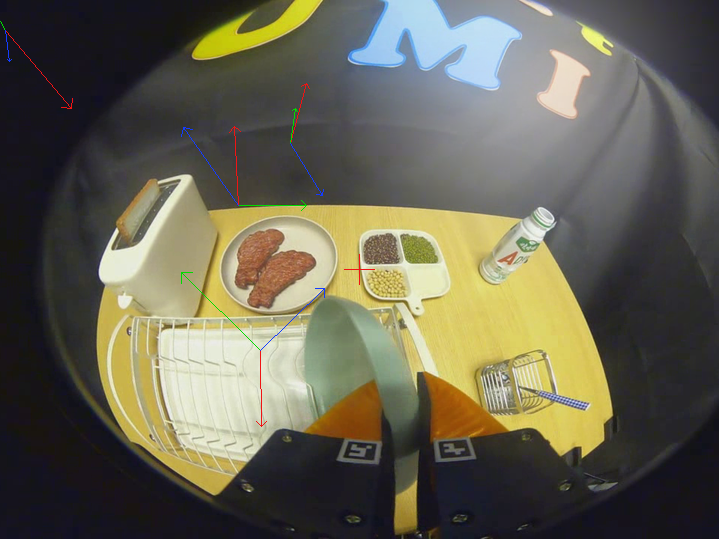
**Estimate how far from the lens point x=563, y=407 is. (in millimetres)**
265 mm

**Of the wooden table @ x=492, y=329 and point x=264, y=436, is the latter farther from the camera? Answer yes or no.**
No

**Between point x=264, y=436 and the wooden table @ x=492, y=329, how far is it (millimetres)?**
422 mm

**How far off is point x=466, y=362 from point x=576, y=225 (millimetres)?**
768 mm

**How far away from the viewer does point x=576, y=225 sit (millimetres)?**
624 mm

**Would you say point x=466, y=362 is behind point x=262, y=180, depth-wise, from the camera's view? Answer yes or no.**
No

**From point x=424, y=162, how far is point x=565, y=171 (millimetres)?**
510 mm

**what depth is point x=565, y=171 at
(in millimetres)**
533 mm

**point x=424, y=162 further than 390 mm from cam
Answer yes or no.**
Yes

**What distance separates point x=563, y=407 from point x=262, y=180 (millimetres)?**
862 mm

